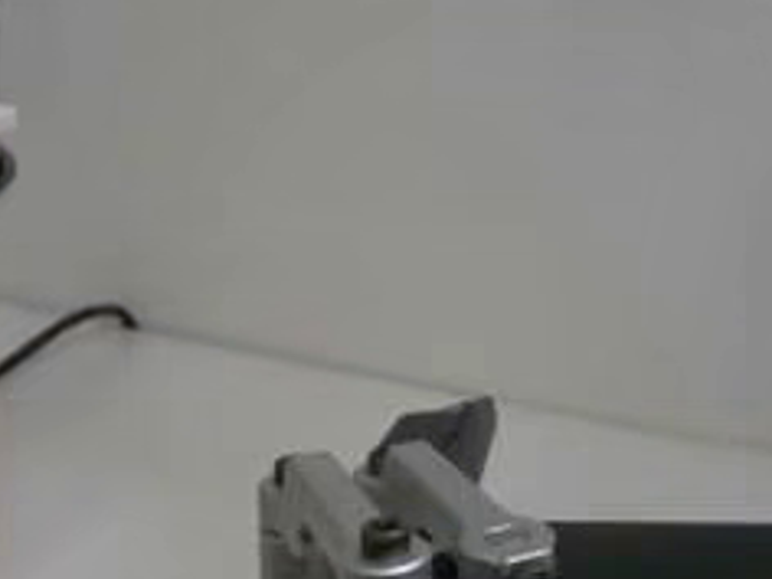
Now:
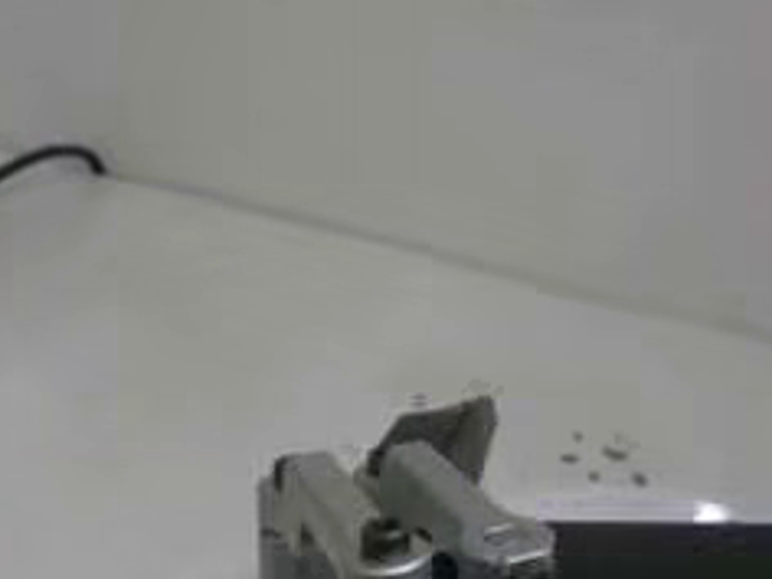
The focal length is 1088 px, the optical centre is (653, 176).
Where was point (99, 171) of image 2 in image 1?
[132, 327]
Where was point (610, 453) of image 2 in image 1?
out of view
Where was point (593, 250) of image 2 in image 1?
[617, 378]
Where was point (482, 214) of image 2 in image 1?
[507, 349]
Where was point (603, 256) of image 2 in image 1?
[627, 384]
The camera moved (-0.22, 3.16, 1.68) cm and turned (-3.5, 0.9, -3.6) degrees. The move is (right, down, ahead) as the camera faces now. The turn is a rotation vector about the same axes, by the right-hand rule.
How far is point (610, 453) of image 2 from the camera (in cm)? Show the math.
In image 1: out of view, so can't triangulate
Depth by eye ≈ 42.2 cm
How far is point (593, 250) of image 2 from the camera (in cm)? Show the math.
In image 1: (617, 378)
Lens distortion: small
Without the rotation = (617, 378) rotated by (3.5, -0.9, 3.6) degrees = (590, 307)
Shift in y = 307 - 250 = 57 px
Pixels from centre = 307 - 176 = 131 px
Depth = (focal length × move down - pixels from centre × move ahead) / shift = (1088 × 3.16 - 131 × 1.68) / 57 = (3438.08 - 220.08) / 57 = 3218 / 57 = 56.5 cm
